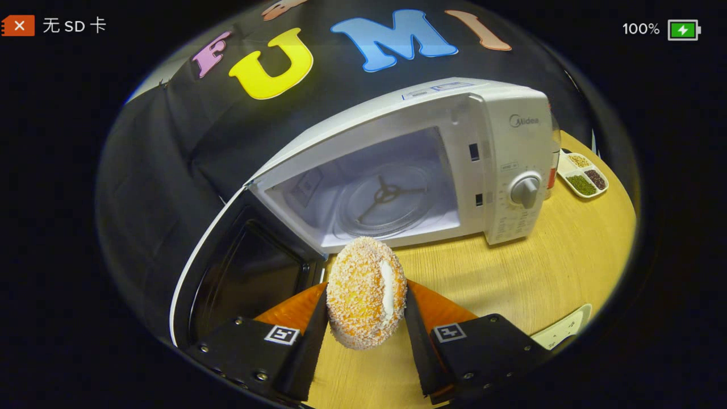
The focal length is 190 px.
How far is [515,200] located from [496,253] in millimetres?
120

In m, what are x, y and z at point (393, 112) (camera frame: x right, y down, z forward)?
(0.027, -0.100, 0.145)

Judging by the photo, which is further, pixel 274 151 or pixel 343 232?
pixel 274 151

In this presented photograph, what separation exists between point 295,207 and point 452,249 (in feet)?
0.949

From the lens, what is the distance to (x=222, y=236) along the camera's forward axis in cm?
19.1

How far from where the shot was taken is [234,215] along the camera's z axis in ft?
0.711

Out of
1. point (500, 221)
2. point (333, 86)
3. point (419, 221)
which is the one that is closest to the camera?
point (500, 221)

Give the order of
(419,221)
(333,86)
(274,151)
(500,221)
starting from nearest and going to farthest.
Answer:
1. (500,221)
2. (419,221)
3. (333,86)
4. (274,151)

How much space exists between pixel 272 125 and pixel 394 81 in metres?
0.424

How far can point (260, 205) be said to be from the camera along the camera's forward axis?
25.6cm

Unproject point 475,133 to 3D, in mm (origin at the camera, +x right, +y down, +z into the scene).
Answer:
(109, -83, 139)

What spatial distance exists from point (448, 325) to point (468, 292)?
188 mm

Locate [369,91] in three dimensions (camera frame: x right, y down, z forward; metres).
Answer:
(0.015, -0.361, 0.401)

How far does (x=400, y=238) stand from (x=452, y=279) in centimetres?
11.6

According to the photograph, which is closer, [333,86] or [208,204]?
[333,86]

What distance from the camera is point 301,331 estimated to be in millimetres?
70

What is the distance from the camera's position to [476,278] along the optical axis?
0.691 feet

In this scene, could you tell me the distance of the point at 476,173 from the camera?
175mm

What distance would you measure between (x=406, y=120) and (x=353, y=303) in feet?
0.577

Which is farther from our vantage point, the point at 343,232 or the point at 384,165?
the point at 384,165

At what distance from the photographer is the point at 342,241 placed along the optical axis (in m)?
0.332

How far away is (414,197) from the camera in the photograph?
0.339m

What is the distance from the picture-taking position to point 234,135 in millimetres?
527
